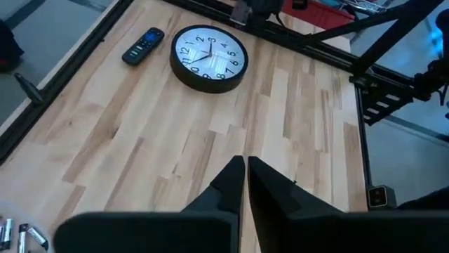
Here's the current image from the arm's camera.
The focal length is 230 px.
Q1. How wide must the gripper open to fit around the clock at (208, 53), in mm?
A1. about 213 millimetres

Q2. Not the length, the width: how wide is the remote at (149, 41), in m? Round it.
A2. about 0.05 metres

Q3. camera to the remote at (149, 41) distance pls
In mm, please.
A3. about 635 millimetres

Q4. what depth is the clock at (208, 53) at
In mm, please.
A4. about 645 millimetres

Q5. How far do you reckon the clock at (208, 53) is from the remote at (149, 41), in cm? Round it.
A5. about 17 centimetres

